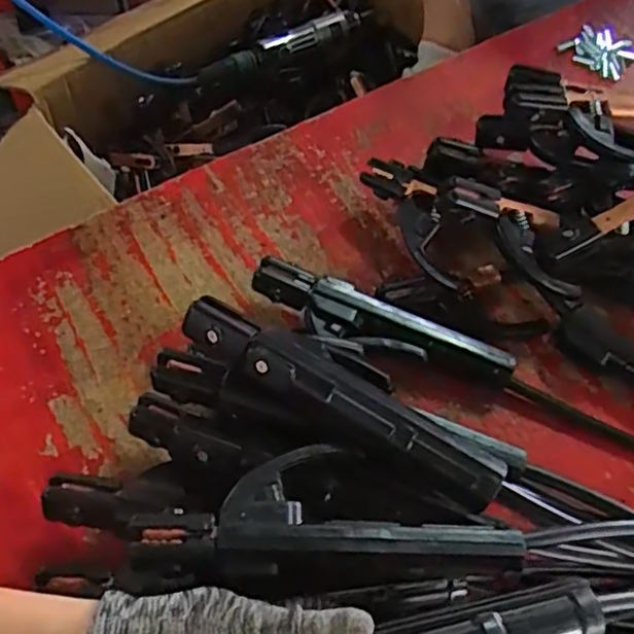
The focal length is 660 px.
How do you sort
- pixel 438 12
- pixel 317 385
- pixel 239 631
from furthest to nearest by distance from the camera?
1. pixel 438 12
2. pixel 317 385
3. pixel 239 631

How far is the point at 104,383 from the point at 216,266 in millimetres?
127

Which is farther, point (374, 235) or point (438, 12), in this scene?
point (438, 12)

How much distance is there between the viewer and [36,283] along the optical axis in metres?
0.52

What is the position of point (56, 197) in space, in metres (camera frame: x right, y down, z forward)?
(-0.295, -0.136, 0.750)

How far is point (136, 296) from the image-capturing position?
0.52 meters

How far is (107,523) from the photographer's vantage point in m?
0.39

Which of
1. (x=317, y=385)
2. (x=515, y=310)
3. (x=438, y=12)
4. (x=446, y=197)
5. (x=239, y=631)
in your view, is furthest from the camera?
(x=438, y=12)

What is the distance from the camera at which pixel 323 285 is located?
0.48m

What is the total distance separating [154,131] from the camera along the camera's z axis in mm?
788

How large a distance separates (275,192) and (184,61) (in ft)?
1.15

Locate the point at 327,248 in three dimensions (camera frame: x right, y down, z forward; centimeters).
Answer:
(0.9, -5.7, 54.8)

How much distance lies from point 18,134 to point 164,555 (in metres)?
0.55

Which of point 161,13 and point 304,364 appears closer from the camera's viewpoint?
point 304,364

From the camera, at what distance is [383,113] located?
618mm

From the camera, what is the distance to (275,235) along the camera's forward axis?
1.805ft

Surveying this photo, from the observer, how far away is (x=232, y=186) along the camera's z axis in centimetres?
57.2

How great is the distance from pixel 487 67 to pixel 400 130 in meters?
0.11

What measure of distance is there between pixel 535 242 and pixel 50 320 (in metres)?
0.37

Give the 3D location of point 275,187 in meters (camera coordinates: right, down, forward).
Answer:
(-0.036, -0.112, 0.575)

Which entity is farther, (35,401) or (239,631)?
(35,401)

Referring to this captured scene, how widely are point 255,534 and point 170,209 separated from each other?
1.043ft

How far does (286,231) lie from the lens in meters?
0.55
